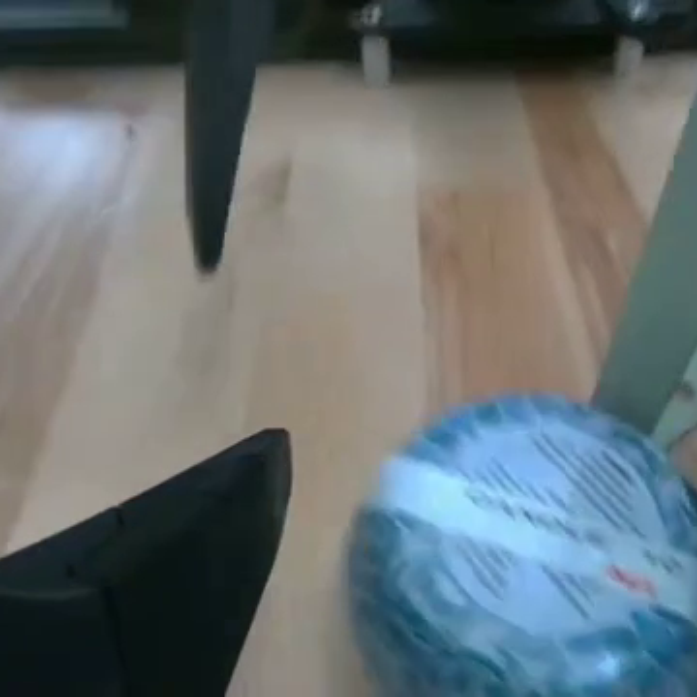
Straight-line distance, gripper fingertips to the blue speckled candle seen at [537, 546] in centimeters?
2.5 cm
